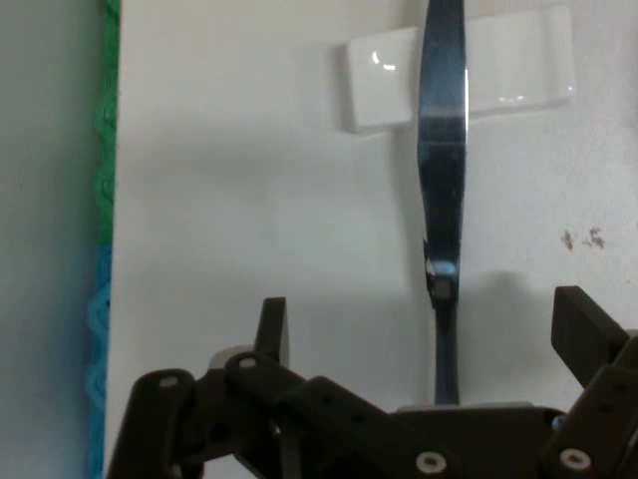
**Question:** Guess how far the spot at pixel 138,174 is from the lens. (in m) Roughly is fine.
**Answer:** ~0.24 metres.

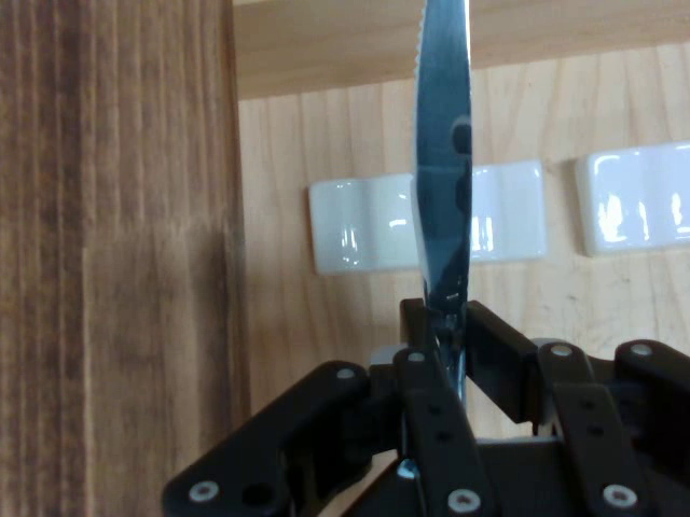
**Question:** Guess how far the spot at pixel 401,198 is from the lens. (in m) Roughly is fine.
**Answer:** ~0.29 metres.

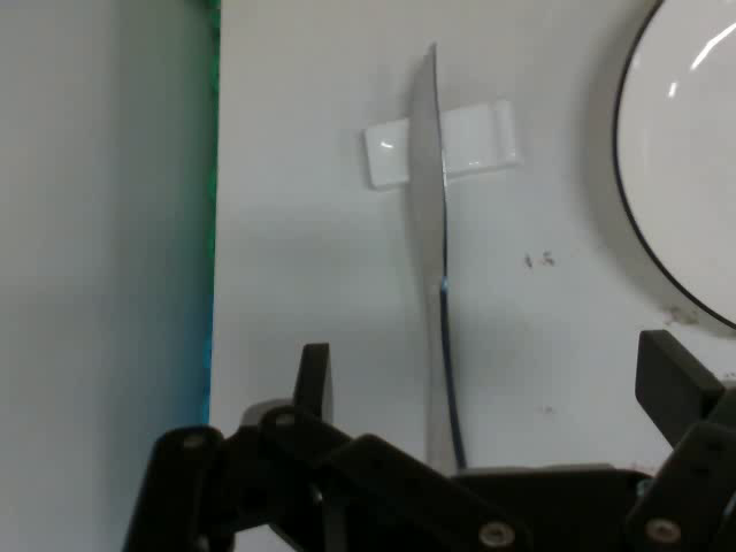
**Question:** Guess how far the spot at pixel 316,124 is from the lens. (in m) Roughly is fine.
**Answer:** ~0.37 metres.

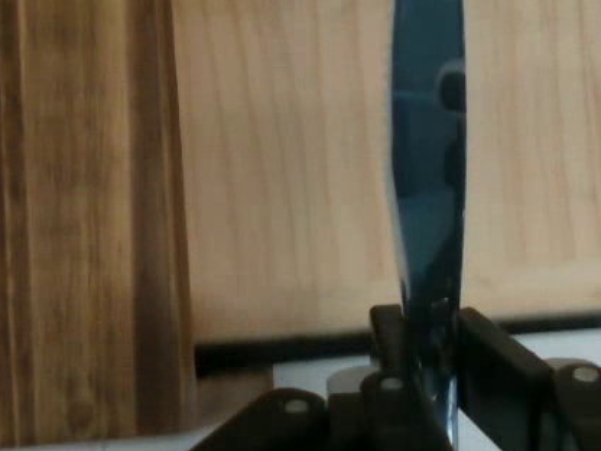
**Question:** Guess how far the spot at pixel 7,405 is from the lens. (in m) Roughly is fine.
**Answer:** ~0.28 metres.

